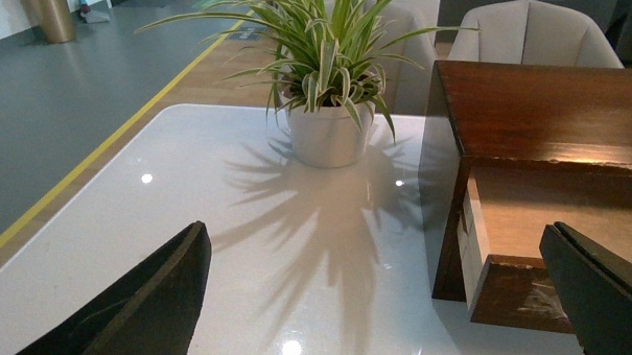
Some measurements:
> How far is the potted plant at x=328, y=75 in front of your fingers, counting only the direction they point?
36.5 centimetres
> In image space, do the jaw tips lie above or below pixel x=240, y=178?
Below
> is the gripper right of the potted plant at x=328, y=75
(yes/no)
Yes
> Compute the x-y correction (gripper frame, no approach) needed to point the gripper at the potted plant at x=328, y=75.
1.4 centimetres to the left, then 9.1 centimetres down
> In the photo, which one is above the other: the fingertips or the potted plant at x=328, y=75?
The potted plant at x=328, y=75
